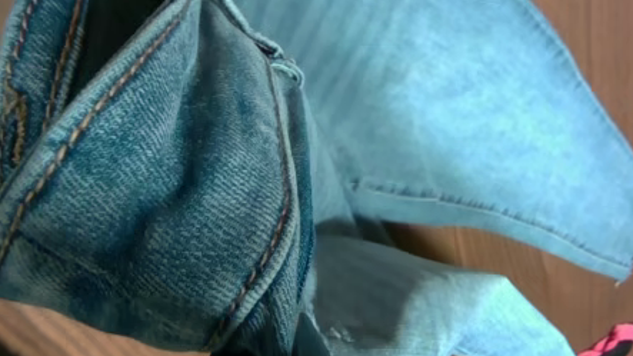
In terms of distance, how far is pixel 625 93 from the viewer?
0.570 metres

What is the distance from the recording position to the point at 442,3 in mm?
372

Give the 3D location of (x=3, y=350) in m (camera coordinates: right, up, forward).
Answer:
(-0.202, -0.112, 0.282)

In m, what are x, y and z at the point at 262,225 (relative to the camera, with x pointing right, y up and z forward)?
(-0.010, -0.009, 0.088)

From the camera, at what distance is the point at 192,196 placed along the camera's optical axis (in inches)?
3.46

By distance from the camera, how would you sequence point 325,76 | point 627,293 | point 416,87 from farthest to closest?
point 627,293 → point 416,87 → point 325,76

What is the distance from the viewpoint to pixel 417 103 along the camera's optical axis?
39.5 centimetres

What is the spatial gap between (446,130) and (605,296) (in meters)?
0.524

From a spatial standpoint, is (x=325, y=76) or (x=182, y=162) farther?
(x=325, y=76)

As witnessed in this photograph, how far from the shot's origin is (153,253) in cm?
8.4

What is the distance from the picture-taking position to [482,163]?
0.468 m

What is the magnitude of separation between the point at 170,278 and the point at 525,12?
0.430 m

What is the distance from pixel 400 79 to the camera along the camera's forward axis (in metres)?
0.377

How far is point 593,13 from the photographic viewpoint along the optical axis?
1.585ft

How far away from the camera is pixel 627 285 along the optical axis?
0.793 meters

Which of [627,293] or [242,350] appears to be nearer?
[242,350]

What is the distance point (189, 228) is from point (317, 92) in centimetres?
27.4

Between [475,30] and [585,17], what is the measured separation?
0.517ft

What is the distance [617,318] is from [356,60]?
74.0 cm

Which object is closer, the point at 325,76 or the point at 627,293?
the point at 325,76

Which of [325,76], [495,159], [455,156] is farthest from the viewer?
[495,159]

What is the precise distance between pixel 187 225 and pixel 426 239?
41.5cm

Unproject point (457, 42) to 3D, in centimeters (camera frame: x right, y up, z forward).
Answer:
(11.6, 11.3, 39.4)
